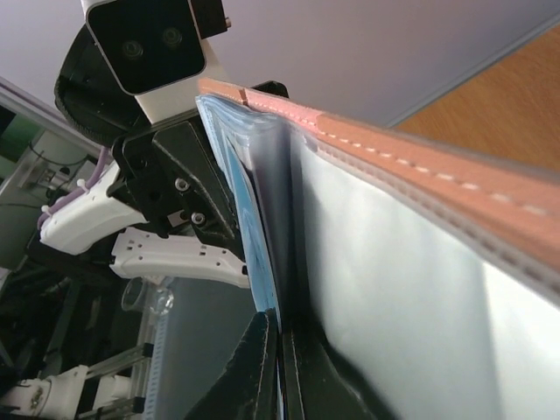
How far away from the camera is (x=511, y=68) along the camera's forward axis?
1.684 ft

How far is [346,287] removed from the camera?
0.077m

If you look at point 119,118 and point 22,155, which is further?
point 22,155

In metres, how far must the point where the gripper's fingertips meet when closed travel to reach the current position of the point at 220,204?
0.056

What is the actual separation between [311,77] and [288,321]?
59.0cm

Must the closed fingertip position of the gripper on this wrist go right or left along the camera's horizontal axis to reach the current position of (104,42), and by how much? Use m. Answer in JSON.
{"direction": "left", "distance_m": 0.073}

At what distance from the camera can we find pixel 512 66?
51.5cm

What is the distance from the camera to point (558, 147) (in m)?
0.418

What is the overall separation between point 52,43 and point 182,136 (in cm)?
55.6

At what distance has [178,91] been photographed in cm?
17.1

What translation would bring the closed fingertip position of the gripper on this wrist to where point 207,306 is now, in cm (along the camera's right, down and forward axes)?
(-15.0, 17.9, 64.3)

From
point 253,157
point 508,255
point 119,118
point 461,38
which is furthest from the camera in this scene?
point 461,38

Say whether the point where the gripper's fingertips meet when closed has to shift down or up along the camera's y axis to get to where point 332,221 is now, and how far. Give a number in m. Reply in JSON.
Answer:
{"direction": "up", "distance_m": 0.031}

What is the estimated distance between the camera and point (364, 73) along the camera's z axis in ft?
1.998

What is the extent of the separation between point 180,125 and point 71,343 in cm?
324.3

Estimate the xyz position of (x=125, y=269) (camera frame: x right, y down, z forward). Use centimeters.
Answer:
(-20.3, 8.2, 45.8)

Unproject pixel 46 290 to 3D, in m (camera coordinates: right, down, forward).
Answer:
(-2.210, 0.791, 3.261)

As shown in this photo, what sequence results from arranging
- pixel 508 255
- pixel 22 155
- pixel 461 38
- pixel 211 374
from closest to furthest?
pixel 508 255 → pixel 461 38 → pixel 211 374 → pixel 22 155

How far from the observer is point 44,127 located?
2.089 feet

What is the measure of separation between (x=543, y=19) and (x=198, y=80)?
2.125 feet

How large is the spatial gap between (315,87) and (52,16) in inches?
17.01

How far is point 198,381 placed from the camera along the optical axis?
2.136 ft

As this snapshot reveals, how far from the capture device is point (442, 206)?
1.90 inches

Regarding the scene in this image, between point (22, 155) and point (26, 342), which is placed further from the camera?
point (26, 342)

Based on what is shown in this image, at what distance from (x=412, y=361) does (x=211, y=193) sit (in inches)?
3.64

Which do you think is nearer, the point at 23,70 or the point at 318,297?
the point at 318,297

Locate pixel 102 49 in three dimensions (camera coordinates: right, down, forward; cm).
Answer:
(-7.4, -6.7, 14.5)
